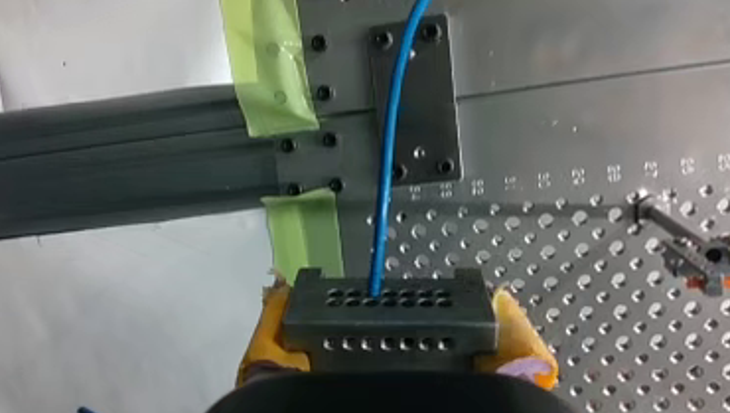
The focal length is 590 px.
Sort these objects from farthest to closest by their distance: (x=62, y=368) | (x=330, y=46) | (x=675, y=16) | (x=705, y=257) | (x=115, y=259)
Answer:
(x=62, y=368), (x=115, y=259), (x=330, y=46), (x=675, y=16), (x=705, y=257)

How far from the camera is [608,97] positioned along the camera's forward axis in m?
0.347

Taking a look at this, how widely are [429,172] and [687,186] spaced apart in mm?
151

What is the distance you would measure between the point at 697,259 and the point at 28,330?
474 mm

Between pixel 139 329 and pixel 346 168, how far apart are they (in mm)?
204

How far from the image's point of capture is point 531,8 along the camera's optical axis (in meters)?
0.351

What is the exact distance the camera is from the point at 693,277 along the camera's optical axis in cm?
21.0

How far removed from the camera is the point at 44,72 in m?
0.435

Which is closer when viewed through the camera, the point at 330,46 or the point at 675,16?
the point at 675,16

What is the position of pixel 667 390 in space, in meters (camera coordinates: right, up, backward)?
(0.187, -0.113, -0.360)

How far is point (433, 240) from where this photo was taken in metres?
0.383

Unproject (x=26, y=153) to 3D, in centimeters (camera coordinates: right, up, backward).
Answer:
(-25.4, 4.0, -45.6)

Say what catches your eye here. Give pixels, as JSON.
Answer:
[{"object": "grey connector", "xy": [389, 321]}, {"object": "blue cable", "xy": [387, 174]}]

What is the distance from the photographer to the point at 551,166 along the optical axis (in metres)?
0.360

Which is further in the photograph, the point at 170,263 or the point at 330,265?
the point at 170,263

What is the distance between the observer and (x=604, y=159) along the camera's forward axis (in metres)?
0.352

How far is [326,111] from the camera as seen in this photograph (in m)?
0.389

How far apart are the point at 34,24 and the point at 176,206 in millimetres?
162
